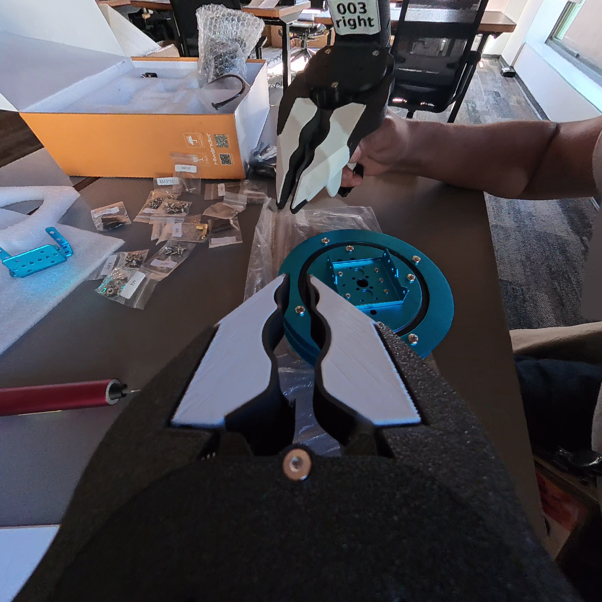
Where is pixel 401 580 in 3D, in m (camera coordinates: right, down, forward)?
(0.015, 0.042, 0.038)

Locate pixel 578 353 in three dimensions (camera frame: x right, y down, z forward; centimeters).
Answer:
(46.0, 8.7, 41.9)

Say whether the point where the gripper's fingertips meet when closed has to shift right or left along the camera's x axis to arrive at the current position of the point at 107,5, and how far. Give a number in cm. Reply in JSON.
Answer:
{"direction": "left", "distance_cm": 148.0}

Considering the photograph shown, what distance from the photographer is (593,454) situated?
259mm

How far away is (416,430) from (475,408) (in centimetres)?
18.3

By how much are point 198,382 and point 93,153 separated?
0.47 metres

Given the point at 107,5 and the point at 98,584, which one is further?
the point at 107,5

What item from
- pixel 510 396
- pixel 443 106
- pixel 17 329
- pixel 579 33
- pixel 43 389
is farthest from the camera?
pixel 579 33

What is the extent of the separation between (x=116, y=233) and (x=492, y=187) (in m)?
0.51

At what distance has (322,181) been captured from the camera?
0.660 feet

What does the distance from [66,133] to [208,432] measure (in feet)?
1.62

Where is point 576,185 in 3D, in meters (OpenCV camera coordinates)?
(0.336, -0.141, 0.308)

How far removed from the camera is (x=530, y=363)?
1.265 feet

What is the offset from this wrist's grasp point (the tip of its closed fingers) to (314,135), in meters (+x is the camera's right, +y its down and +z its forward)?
(0.012, -0.133, 0.073)

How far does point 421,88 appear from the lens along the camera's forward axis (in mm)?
1731

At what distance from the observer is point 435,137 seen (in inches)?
12.59

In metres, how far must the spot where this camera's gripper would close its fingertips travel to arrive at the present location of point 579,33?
4.45

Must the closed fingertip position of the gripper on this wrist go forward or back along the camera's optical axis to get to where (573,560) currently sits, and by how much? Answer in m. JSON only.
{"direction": "forward", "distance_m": 0.088}

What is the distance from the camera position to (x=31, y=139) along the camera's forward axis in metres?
2.19

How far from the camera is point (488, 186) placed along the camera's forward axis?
1.186 feet

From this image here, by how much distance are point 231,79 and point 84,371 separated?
20.50 inches

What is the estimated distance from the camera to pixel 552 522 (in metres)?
0.27

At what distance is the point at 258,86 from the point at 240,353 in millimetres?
565

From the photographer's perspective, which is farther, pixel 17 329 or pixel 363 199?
pixel 363 199

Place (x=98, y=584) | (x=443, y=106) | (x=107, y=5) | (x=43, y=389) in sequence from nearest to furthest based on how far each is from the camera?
(x=98, y=584) → (x=43, y=389) → (x=443, y=106) → (x=107, y=5)

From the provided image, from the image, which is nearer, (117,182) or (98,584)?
(98,584)

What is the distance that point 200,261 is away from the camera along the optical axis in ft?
0.95
